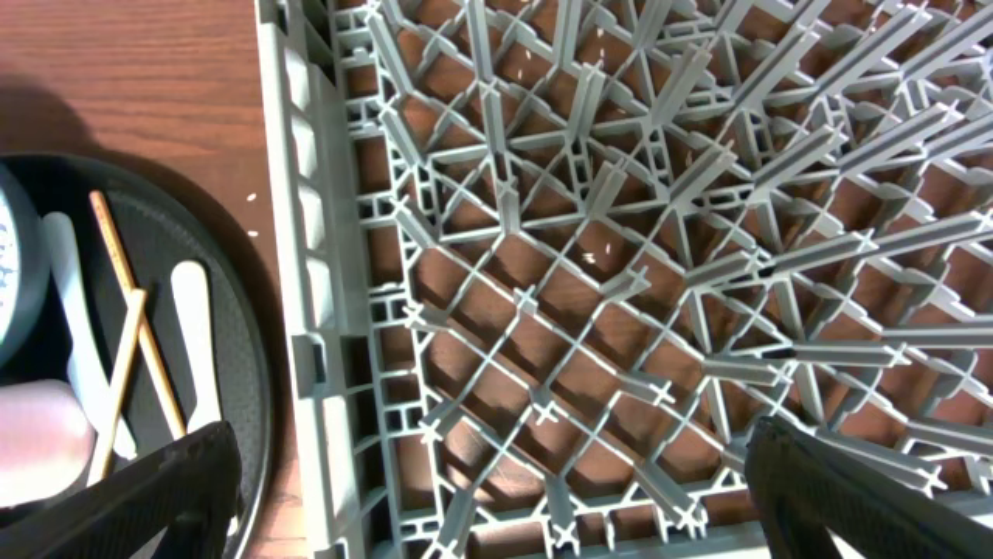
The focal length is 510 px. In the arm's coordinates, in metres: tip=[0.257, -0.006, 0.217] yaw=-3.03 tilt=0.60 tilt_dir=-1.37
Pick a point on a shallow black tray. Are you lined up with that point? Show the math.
Shallow black tray: pixel (166, 239)
Where the gripper would land if it went straight down: (513, 392)
Error right in the picture ≈ -0.235 m
Error up in the picture ≈ 0.098 m
Picture right, in the arm's axes = (cos(yaw), sin(yaw)) = (cos(-3.03), sin(-3.03)) = (-0.994, -0.111)
Picture up, in the arm's axes = (-sin(yaw), cos(yaw)) = (0.111, -0.994)
Move = error right × picture right + error up × picture up = -0.235 × (-0.994, -0.111) + 0.098 × (0.111, -0.994) = (0.244, -0.071) m
Goal = tip + move = (0.257, -0.006) + (0.244, -0.071) = (0.501, -0.077) m
Length of the move = √(0.244² + (-0.071)²) = 0.254 m
Lined up (within 0.02 m)? 0.254 ≥ 0.02, so no
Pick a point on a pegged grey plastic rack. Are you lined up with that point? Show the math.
Pegged grey plastic rack: pixel (632, 204)
Where the gripper would land if it went straight down: (513, 392)
Error right in the picture ≈ 0.075 m
Error up in the picture ≈ 0.117 m
Picture right, in the arm's axes = (cos(yaw), sin(yaw)) = (cos(-3.03), sin(-3.03)) = (-0.994, -0.111)
Picture up, in the arm's axes = (-sin(yaw), cos(yaw)) = (0.111, -0.994)
Move = error right × picture right + error up × picture up = 0.075 × (-0.994, -0.111) + 0.117 × (0.111, -0.994) = (-0.062, -0.125) m
Goal = tip + move = (0.257, -0.006) + (-0.062, -0.125) = (0.195, -0.131) m
Length of the move = √((-0.062)² + (-0.125)²) = 0.140 m
Lined up (within 0.02 m)? 0.140 ≥ 0.02, so no
